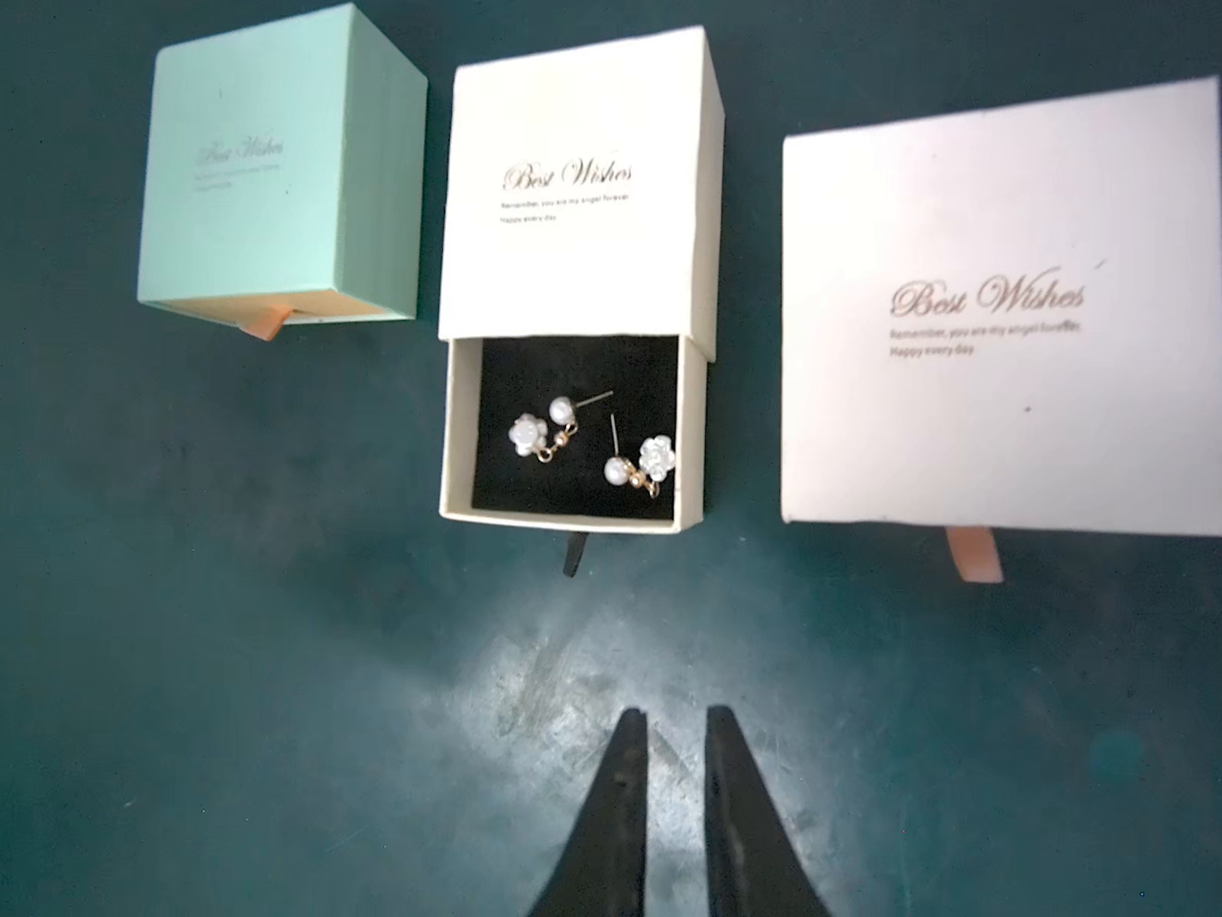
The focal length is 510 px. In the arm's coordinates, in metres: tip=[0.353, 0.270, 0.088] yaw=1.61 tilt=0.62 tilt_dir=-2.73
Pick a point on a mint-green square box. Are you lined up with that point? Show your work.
Mint-green square box: at (273, 158)
Going straight down, the gripper lands at: (728, 647)
Gap right in the image ~ -0.154 m
Gap up in the image ~ 0.156 m
Image right, in the arm's axes = (cos(yaw), sin(yaw)) = (cos(1.61), sin(1.61)) = (-0.039, 0.999)
Image up, in the arm's axes = (-sin(yaw), cos(yaw)) = (-0.999, -0.039)
Move = gap right * image right + gap up * image up = -0.154 * (-0.039, 0.999) + 0.156 * (-0.999, -0.039) = (-0.150, -0.160) m
Goal = tip + move = (0.353, 0.270) + (-0.150, -0.160) = (0.203, 0.110) m
Distance to move = sqrt((-0.150)**2 + (-0.160)**2) = 0.219 m
Lined up (within 0.02 m)? 0.219 >= 0.02, so no
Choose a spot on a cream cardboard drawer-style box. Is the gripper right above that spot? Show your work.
Cream cardboard drawer-style box: at (580, 182)
Going straight down, the gripper lands at: (728, 647)
Gap right in the image ~ -0.037 m
Gap up in the image ~ 0.131 m
Image right, in the arm's axes = (cos(yaw), sin(yaw)) = (cos(1.61), sin(1.61)) = (-0.039, 0.999)
Image up, in the arm's axes = (-sin(yaw), cos(yaw)) = (-0.999, -0.039)
Move = gap right * image right + gap up * image up = -0.037 * (-0.039, 0.999) + 0.131 * (-0.999, -0.039) = (-0.129, -0.042) m
Goal = tip + move = (0.353, 0.270) + (-0.129, -0.042) = (0.224, 0.228) m
Distance to move = sqrt((-0.129)**2 + (-0.042)**2) = 0.136 m
Lined up (within 0.02 m)? 0.136 >= 0.02, so no
